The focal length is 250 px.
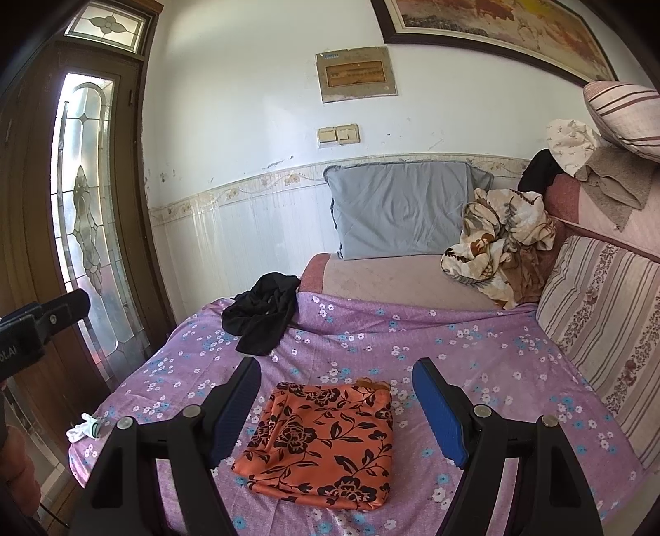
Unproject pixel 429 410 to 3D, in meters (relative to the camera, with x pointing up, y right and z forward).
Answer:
(-0.050, 0.039, 0.092)

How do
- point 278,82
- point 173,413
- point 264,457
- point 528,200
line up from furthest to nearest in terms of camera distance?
1. point 278,82
2. point 528,200
3. point 173,413
4. point 264,457

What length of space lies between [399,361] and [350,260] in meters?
0.44

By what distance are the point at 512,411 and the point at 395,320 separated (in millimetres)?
460

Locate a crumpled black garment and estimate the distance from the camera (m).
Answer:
(262, 316), 0.817 m

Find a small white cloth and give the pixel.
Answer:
(84, 429)

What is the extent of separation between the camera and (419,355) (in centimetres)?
65.0

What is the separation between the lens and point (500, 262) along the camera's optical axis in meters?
0.72

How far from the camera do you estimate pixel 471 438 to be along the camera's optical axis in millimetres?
65

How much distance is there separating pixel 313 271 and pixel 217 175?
68.5 centimetres

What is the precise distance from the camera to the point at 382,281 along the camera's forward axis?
826mm

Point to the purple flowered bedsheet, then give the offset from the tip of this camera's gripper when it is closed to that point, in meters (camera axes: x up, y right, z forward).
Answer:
[474,351], offset (-0.129, 0.382, 0.478)

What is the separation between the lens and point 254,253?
1.14 meters

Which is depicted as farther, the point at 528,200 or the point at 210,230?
the point at 210,230

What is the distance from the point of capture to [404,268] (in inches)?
33.20

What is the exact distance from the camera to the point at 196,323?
3.038 ft

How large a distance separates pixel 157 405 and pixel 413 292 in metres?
0.83

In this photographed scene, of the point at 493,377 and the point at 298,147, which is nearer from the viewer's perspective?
the point at 493,377

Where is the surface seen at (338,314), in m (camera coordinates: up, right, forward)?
(-0.077, 0.013, 0.824)

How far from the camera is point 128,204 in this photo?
2.960ft
